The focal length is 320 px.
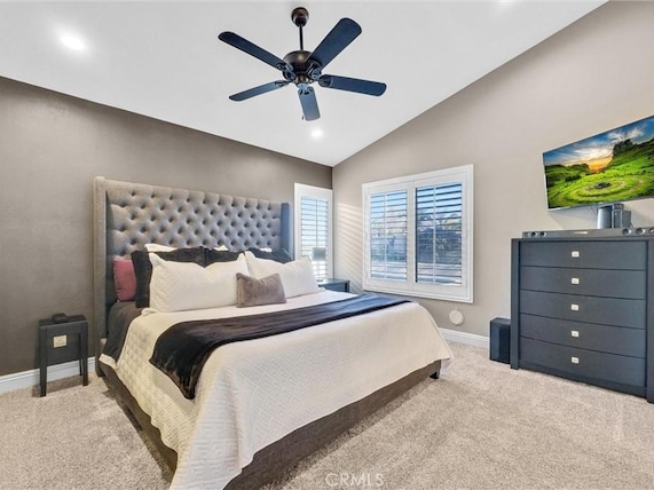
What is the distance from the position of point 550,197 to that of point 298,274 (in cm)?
255

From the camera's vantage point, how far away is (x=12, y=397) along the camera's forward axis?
2.48 m

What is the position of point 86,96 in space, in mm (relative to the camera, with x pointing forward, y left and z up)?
(2901, 2174, 1342)

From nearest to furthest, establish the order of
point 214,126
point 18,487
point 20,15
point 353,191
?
point 18,487
point 20,15
point 214,126
point 353,191

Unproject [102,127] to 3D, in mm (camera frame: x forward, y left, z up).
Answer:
(3042, 2128, 1114)

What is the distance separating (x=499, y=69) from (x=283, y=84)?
268 cm

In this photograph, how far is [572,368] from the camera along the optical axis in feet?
9.14

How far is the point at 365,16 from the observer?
256 centimetres

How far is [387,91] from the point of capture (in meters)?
3.49

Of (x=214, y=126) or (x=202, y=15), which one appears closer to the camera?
(x=202, y=15)

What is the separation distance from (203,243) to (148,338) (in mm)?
1724

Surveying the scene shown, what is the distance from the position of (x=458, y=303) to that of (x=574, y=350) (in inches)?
50.0

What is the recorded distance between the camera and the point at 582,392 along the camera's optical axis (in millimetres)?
2618

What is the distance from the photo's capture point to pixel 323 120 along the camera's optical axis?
390 cm

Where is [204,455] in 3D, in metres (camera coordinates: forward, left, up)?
(1.35, 0.51, -0.88)

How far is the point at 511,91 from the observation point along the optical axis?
349 cm

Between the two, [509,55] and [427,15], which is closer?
[427,15]

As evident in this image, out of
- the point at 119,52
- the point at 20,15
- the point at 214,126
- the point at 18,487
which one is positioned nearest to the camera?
the point at 18,487

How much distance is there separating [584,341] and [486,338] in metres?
1.05

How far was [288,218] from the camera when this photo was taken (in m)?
4.49

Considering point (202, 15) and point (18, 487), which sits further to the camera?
point (202, 15)

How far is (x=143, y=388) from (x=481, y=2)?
376 centimetres

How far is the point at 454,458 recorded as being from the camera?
180 cm
